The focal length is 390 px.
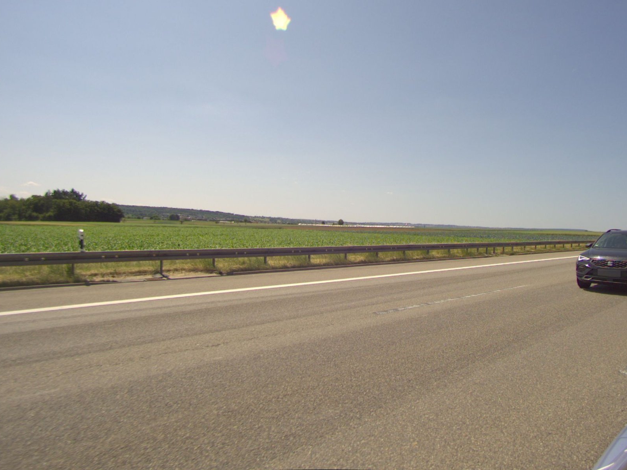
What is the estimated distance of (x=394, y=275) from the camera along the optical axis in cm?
1290

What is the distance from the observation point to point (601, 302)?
26.4ft

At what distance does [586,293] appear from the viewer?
30.2 feet

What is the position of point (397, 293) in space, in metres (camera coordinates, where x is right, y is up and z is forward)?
(2.02, -1.33, 9.21)

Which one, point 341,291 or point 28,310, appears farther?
point 341,291

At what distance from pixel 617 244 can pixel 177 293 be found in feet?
41.5

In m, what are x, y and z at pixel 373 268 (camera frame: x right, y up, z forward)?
(2.38, -1.27, 15.31)

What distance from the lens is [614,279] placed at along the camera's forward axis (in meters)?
9.48

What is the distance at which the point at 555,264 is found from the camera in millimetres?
17597

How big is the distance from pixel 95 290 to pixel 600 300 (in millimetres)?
11557

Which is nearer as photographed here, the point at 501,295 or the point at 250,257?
the point at 501,295

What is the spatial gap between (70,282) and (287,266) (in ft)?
21.8

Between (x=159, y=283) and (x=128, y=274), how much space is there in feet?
6.26

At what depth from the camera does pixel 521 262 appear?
1868 centimetres

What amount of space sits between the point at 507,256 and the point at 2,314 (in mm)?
22945

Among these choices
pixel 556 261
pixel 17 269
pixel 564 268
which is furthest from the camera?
pixel 556 261

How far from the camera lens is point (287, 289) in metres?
9.81

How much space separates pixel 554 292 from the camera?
932cm

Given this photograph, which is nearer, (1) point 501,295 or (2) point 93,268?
(1) point 501,295

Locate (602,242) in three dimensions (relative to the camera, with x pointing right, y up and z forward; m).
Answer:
(8.27, -0.21, 10.83)

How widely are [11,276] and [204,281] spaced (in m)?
4.85

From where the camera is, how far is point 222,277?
1210 centimetres

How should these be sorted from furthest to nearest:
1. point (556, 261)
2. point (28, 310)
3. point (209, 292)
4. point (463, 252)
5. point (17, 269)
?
point (463, 252)
point (556, 261)
point (17, 269)
point (209, 292)
point (28, 310)
